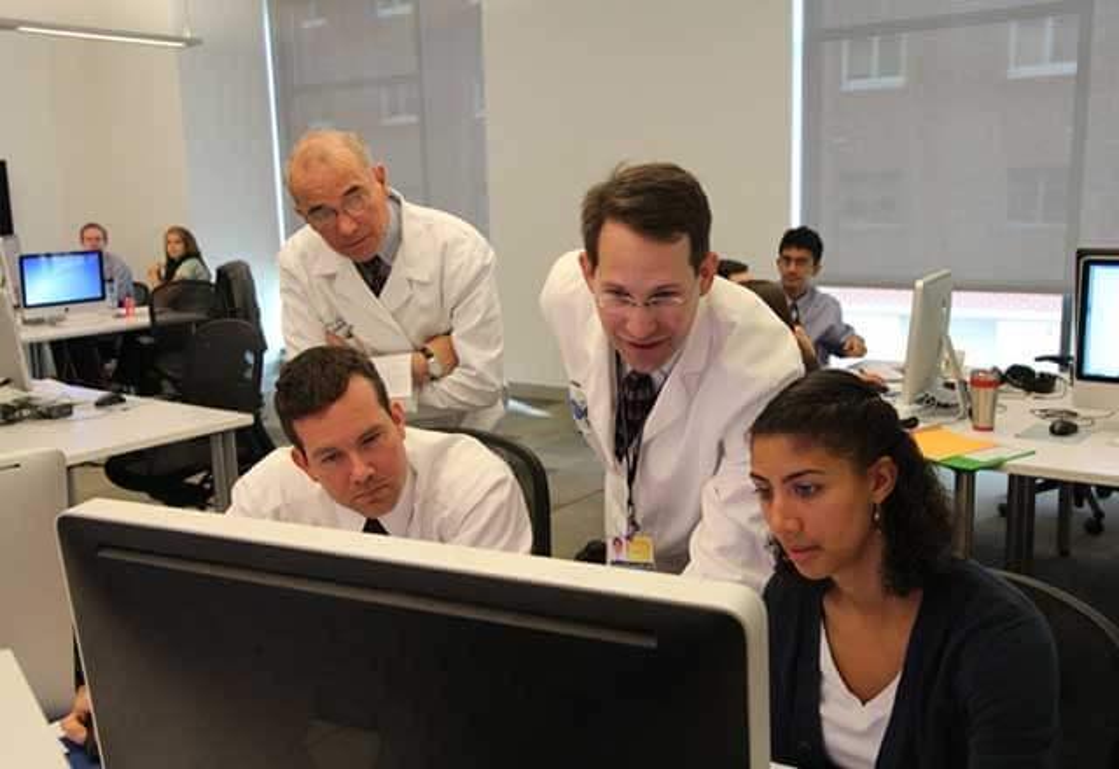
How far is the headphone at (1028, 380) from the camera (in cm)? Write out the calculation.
Edge pixels: (1002, 371), (1055, 388)
Real span across the line of sight: about 18.6 cm
Span in the image = sqrt((1055 - 1002)^2 + (388 - 371)^2) = 56 px
Focal length: about 1050 px
Depth = focal length * real span / span in the image = 1050 * 18.6 / 56 = 348.8 cm
